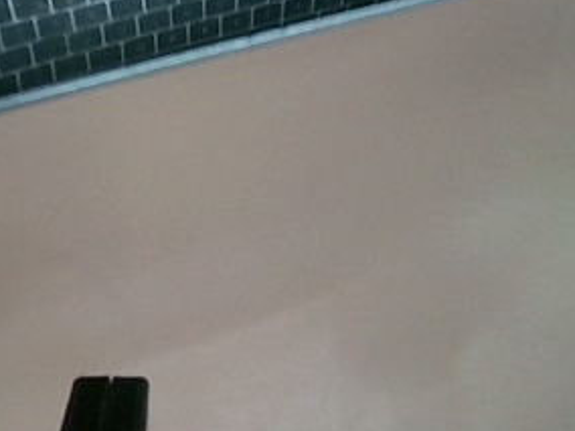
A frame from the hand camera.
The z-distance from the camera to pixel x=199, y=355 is 50 centimeters.
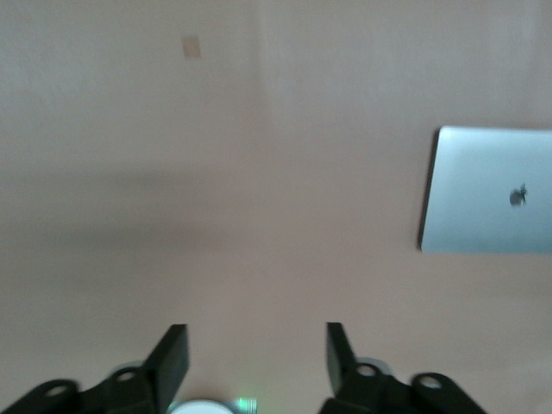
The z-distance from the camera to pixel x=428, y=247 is 58 centimeters.
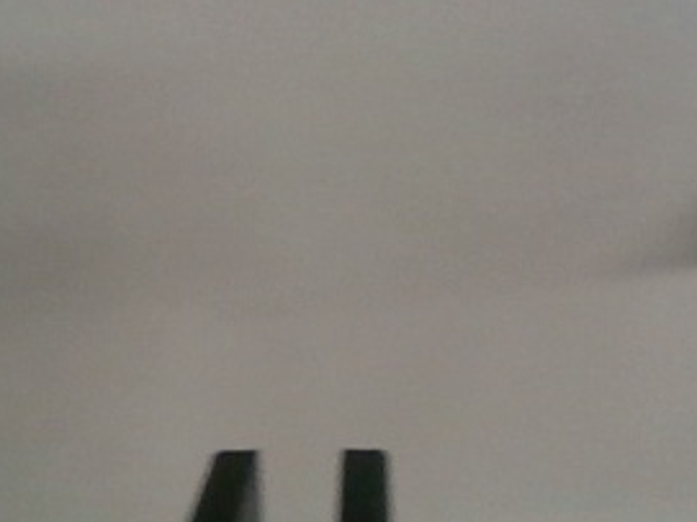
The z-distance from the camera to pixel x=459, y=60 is 54 centimeters.
